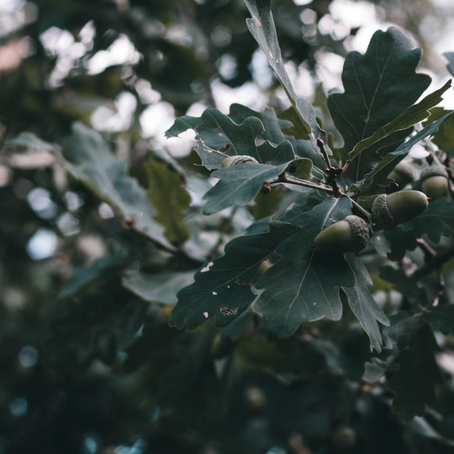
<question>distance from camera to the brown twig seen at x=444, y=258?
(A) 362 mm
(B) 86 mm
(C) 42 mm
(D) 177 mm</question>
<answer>(A) 362 mm</answer>
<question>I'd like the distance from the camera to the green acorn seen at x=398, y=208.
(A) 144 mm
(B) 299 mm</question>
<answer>(B) 299 mm</answer>
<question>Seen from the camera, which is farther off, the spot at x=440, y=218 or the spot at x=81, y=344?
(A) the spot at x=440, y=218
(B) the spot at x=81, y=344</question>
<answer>(B) the spot at x=81, y=344</answer>
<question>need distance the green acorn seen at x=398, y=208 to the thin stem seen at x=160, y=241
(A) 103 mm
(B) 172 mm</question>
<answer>(B) 172 mm</answer>
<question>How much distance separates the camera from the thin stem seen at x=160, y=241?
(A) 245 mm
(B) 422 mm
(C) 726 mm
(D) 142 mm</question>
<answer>(B) 422 mm</answer>
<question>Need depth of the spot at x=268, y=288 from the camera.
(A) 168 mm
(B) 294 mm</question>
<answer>(B) 294 mm</answer>
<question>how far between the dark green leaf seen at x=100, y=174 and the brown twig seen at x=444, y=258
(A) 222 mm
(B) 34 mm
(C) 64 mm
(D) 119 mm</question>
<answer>(A) 222 mm</answer>
